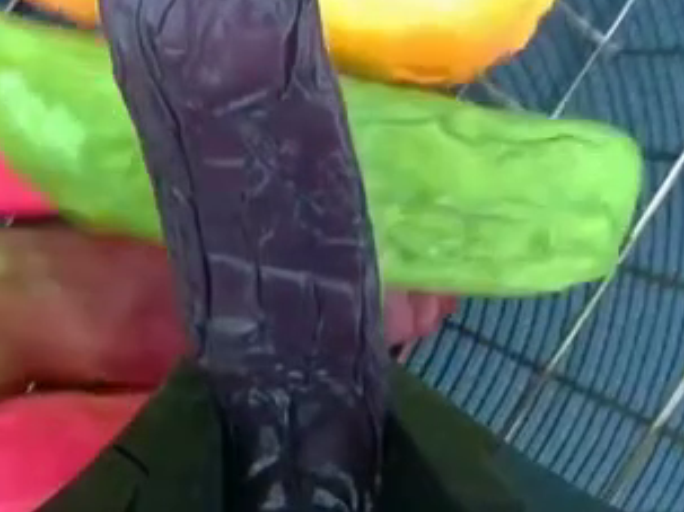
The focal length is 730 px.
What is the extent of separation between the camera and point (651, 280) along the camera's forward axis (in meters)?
0.233

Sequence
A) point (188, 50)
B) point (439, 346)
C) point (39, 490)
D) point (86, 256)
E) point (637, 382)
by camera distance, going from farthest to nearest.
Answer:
point (637, 382), point (439, 346), point (86, 256), point (39, 490), point (188, 50)

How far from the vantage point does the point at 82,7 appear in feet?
0.460

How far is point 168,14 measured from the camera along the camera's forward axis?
0.078m

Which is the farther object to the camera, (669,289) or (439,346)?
(669,289)

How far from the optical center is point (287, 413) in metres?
0.084

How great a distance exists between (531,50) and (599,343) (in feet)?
0.284

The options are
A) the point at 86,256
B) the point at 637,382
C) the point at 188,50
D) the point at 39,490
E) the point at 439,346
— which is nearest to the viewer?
the point at 188,50

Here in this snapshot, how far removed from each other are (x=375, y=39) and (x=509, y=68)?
74mm

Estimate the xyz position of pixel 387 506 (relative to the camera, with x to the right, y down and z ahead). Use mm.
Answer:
(5, 29, 86)

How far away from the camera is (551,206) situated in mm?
155

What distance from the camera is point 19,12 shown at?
0.161m

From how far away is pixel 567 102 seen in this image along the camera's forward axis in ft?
0.711

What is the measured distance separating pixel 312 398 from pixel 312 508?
0.042ft

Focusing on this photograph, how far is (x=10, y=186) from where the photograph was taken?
0.136 meters

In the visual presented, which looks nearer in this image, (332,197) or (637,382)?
(332,197)

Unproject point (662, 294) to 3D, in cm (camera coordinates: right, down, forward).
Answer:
(9.2, 1.1, 23.5)

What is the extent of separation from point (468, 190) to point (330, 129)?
7.2 centimetres

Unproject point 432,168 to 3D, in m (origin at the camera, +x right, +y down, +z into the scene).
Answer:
(0.016, -0.017, 0.146)

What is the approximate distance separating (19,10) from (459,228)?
111 millimetres

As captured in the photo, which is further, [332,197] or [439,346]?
[439,346]

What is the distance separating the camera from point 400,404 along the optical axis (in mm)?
89

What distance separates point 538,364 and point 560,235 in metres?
0.075
